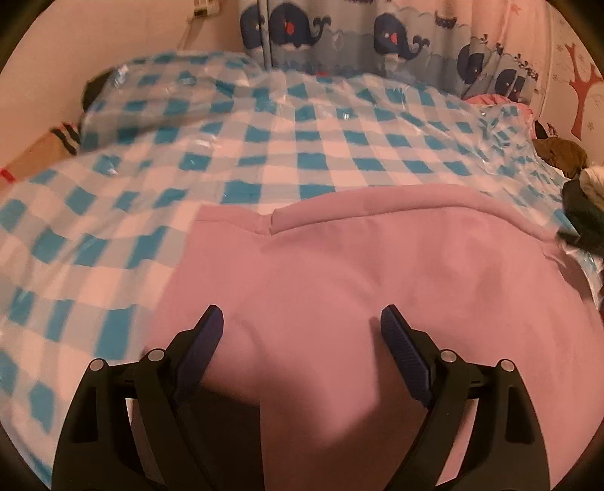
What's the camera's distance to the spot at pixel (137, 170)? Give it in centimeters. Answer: Approximately 35 centimeters.
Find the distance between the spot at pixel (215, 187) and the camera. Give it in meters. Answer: Estimated at 0.32 meters.
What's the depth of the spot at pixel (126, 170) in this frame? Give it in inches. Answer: The camera is 14 inches from the spot at pixel (126, 170).
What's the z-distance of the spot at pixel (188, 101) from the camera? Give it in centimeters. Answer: The depth is 41 centimeters.
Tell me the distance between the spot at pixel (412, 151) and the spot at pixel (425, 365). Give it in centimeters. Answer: ~52 centimeters
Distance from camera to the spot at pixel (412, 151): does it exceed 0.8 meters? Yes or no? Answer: No.
